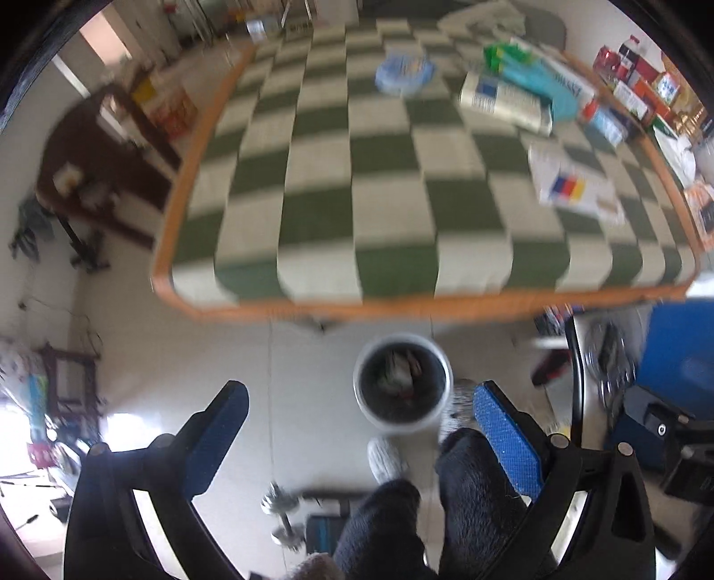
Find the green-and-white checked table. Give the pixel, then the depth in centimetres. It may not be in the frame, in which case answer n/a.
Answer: [357, 179], 25.2 centimeters
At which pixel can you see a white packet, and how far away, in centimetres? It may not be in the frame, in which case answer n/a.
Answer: [504, 101], 25.4 centimeters
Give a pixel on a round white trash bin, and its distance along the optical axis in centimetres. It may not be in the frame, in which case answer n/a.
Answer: [402, 385], 76.8 centimeters
